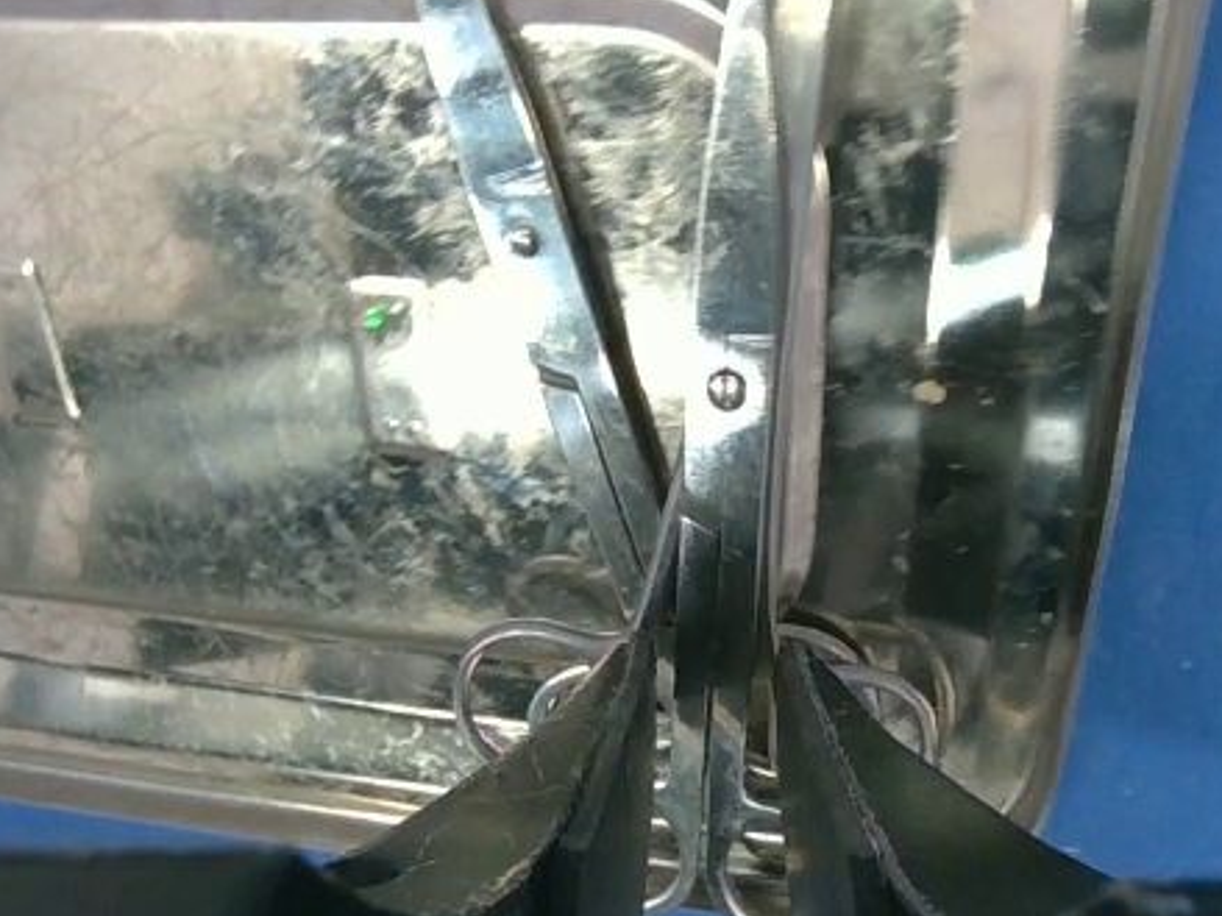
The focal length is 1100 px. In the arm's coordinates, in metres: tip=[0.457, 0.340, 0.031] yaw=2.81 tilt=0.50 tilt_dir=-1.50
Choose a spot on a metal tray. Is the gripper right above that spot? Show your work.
Metal tray: at (190, 466)
Going straight down, the gripper lands at: (716, 664)
Gap right in the picture ≈ -0.081 m
Gap up in the picture ≈ 0.021 m
Picture right, in the arm's axes = (cos(yaw), sin(yaw)) = (cos(2.81), sin(2.81)) = (-0.946, 0.326)
Picture up, in the arm's axes = (-sin(yaw), cos(yaw)) = (-0.326, -0.946)
Move = gap right · picture right + gap up · picture up = -0.081 · (-0.946, 0.326) + 0.021 · (-0.326, -0.946) = (0.070, -0.046) m
New position = tip + move = (0.457, 0.340) + (0.070, -0.046) = (0.527, 0.294) m
Length of the move = √(0.070² + (-0.046)²) = 0.084 m
Lined up (within 0.02 m)? 0.084 ≥ 0.02, so no
